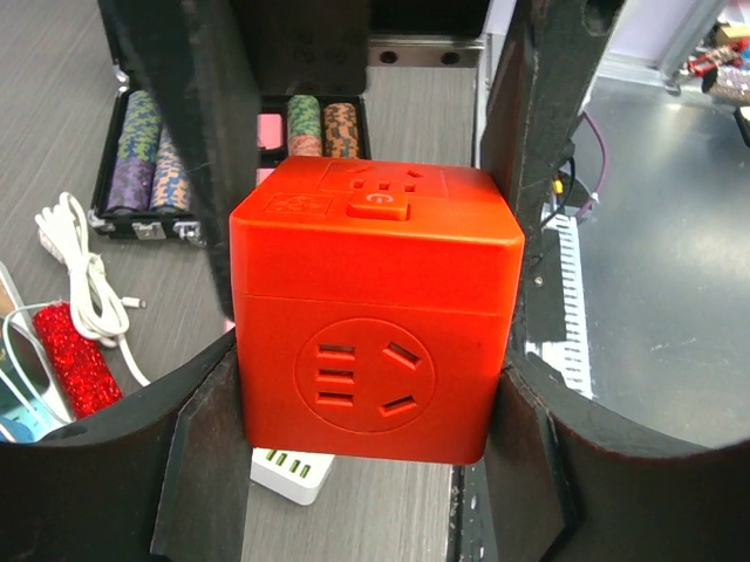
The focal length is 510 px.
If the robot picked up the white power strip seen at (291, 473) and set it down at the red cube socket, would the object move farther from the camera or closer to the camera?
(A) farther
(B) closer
A

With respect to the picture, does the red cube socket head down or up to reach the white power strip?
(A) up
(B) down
B

